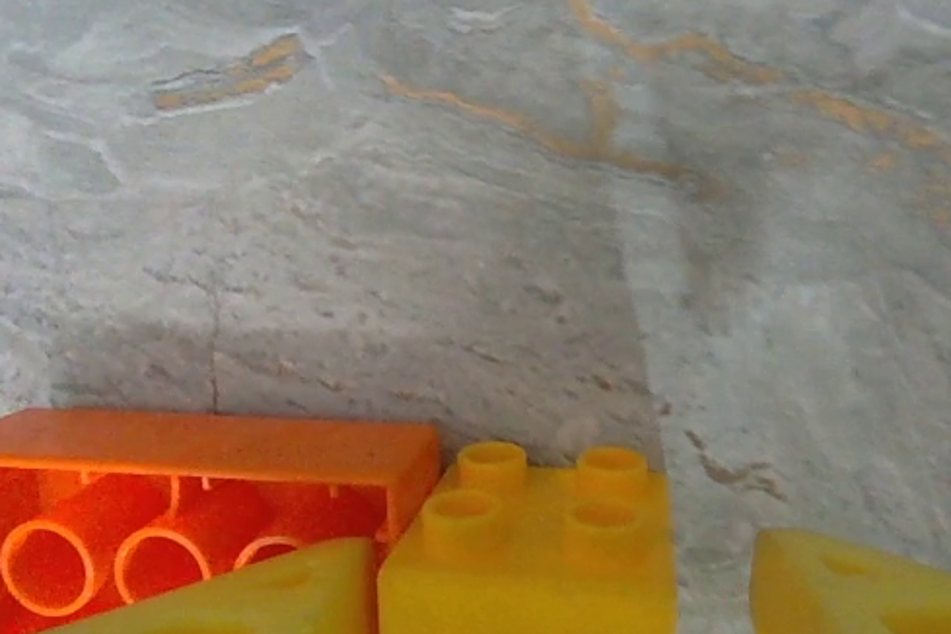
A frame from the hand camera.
Question: For a person standing where the camera is and facing the same way, which hand, right or left, is farther from the long brick at (168, 526)?
1. right
2. left
Answer: 1. right

Question: Would pulling the small brick at (528, 605) toward the long brick at (168, 526) mean dragging it to the left in the image?
1. yes
2. no
Answer: 1. yes

